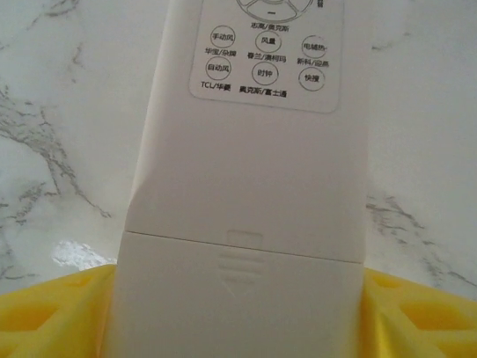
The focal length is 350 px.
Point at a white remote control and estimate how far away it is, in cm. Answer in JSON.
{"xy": [253, 157], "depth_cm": 7.8}
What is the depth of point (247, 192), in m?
0.077
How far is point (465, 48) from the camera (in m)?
0.112
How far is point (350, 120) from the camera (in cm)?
8.1
